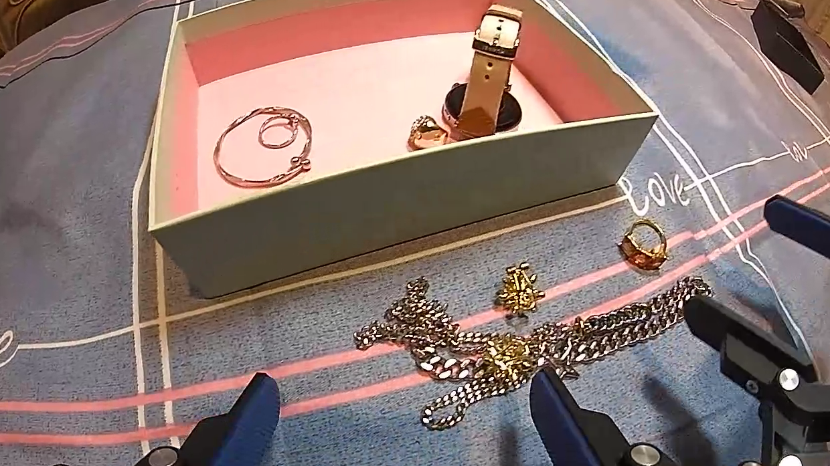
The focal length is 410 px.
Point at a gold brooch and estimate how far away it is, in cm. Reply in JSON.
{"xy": [519, 294], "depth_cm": 15.3}
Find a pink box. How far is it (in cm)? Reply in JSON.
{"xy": [370, 55], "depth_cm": 22.4}
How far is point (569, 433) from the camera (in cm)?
8.5
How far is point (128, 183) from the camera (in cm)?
17.3
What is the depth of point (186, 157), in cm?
16.0
